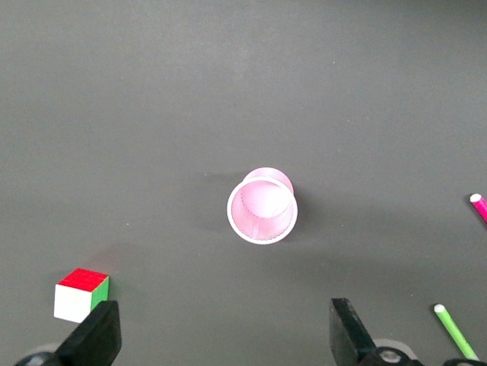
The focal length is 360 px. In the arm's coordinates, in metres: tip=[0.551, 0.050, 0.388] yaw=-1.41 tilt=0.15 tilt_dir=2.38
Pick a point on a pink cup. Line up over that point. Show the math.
Pink cup: pixel (262, 206)
Spot straight below the gripper: (273, 183)
Offset right in the picture ≈ -0.016 m
Offset up in the picture ≈ -0.037 m
Picture right, in the arm's axes = (cos(yaw), sin(yaw)) = (cos(-1.41), sin(-1.41)) = (0.160, -0.987)
Picture up, in the arm's axes = (-sin(yaw), cos(yaw)) = (0.987, 0.160)
Move = offset right × picture right + offset up × picture up = -0.016 × (0.160, -0.987) + (-0.037) × (0.987, 0.160) = (-0.039, 0.010) m
New position = tip + move = (0.551, 0.050) + (-0.039, 0.010) = (0.512, 0.060) m
Length of the move = √((-0.039)² + 0.010²) = 0.040 m
Lined up to begin with (within 0.02 m)? 0.040 ≥ 0.02, so no
